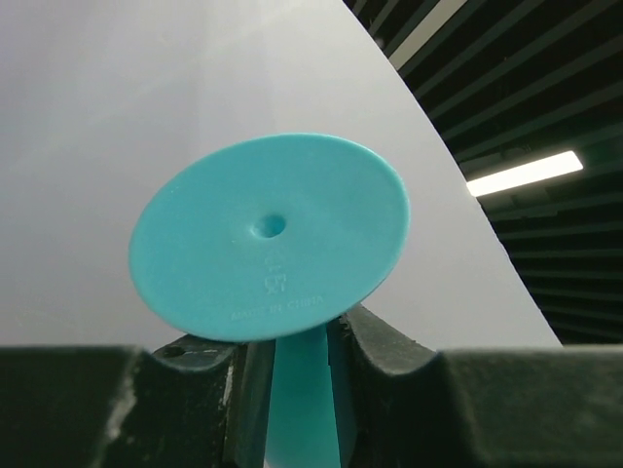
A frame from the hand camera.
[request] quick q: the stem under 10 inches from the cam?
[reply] Yes
